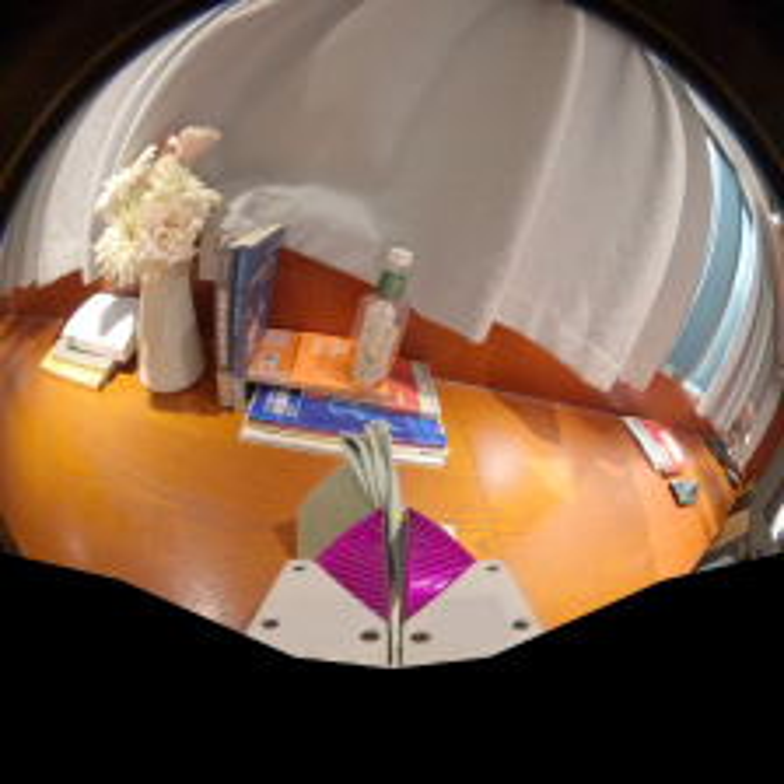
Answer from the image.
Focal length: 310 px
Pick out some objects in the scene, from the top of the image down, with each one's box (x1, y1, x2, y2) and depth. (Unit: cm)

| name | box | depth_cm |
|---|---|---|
| upright dark blue book | [231, 224, 284, 413] | 30.9 |
| clear glass bottle | [350, 248, 413, 388] | 38.5 |
| white flower vase | [136, 262, 206, 392] | 36.0 |
| orange book | [245, 329, 301, 385] | 45.5 |
| orange book | [287, 332, 388, 399] | 47.3 |
| blue book | [248, 385, 448, 448] | 40.8 |

